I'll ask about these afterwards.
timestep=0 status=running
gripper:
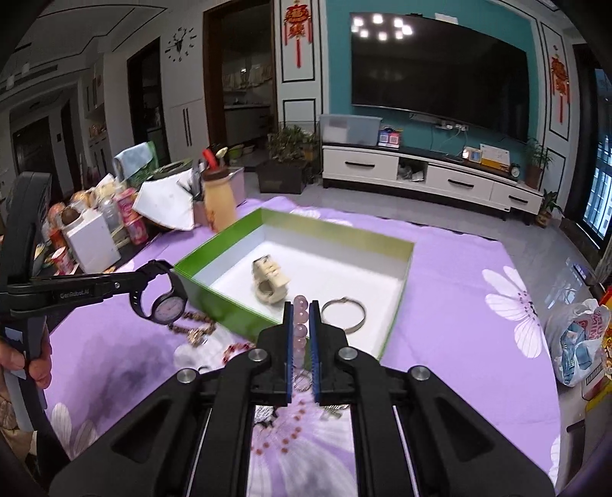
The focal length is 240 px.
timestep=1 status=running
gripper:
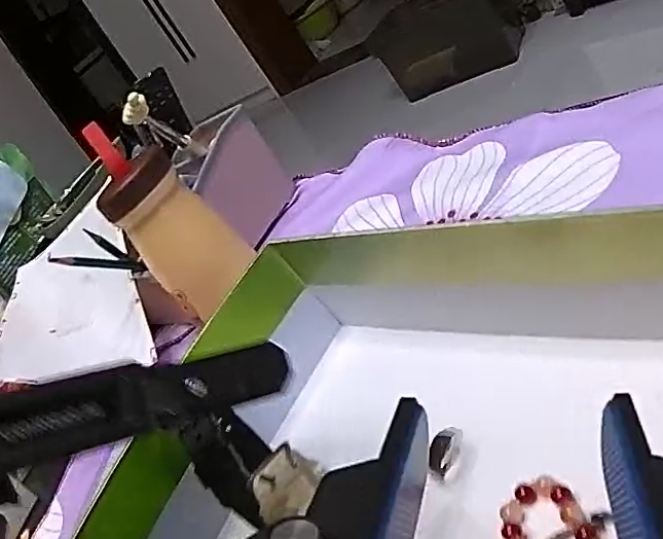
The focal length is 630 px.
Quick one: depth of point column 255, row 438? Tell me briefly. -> 1.0 feet.
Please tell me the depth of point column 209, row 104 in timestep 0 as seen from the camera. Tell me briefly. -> Roughly 7.1 feet from the viewpoint.
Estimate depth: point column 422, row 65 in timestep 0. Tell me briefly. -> 4.2 feet, roughly.
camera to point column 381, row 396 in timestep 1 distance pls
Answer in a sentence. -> Point column 381, row 396 in timestep 1 sits about 1.0 feet away.
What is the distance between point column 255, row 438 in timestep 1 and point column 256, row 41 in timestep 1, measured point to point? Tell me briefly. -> Around 8.7 feet.
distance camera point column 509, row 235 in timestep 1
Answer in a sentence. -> Point column 509, row 235 in timestep 1 sits about 0.8 feet away.
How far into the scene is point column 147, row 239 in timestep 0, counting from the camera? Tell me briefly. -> About 1.6 feet from the camera.
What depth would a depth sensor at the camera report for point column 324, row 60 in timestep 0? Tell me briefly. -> Around 5.1 feet.
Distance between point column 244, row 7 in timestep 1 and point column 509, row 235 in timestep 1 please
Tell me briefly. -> approx 8.9 feet
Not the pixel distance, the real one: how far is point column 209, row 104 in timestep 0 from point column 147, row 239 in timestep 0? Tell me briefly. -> Roughly 8.0 feet.
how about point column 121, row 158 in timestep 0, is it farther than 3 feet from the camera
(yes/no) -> no
